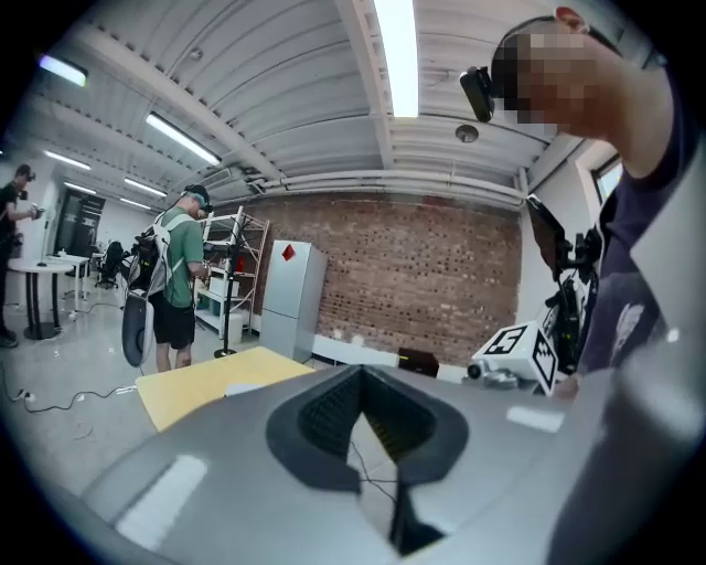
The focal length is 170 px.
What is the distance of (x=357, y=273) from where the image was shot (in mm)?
2177

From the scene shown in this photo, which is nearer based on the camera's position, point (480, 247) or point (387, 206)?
point (480, 247)

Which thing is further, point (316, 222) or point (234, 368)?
point (316, 222)

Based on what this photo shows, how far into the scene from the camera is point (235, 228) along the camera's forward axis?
6.549 feet

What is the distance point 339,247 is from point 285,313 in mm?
1131

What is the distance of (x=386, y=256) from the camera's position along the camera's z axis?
2.093 metres

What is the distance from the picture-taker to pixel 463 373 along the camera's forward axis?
67.63 inches

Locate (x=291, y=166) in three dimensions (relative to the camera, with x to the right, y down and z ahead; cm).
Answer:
(-107.1, -189.8, 228.7)

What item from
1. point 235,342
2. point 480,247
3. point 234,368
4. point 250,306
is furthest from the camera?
point 250,306

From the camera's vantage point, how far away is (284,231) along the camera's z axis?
255.4 cm

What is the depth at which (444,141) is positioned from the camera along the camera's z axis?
1381 mm

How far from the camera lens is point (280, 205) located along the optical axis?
262.5 cm

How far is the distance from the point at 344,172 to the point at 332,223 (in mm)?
724

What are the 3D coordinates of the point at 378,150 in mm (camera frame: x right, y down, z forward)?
(274, -1689, 1797)

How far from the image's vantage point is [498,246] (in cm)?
172.5

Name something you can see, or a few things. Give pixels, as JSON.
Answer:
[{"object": "table", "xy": [203, 380]}]

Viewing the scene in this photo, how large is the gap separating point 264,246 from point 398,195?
233.1cm

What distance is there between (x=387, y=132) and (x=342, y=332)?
2.417m
